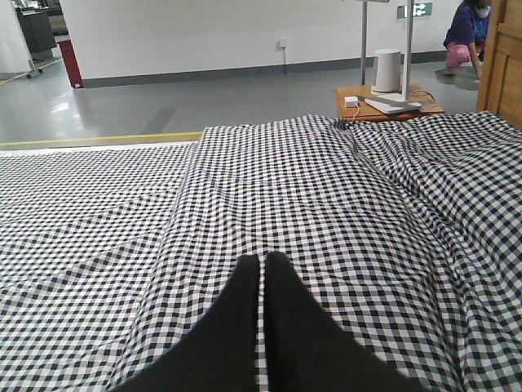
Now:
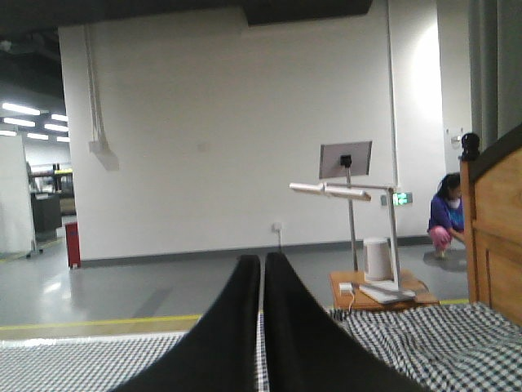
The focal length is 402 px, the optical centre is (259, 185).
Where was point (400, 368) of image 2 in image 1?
[398, 168]
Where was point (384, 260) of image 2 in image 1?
[394, 73]
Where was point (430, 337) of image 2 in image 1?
[431, 142]
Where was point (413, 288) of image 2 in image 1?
[420, 99]
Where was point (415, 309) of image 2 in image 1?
[420, 118]
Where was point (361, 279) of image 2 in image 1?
[368, 92]
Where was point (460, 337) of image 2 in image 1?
[461, 142]
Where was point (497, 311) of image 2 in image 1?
[503, 118]
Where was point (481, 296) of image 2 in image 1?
[490, 105]
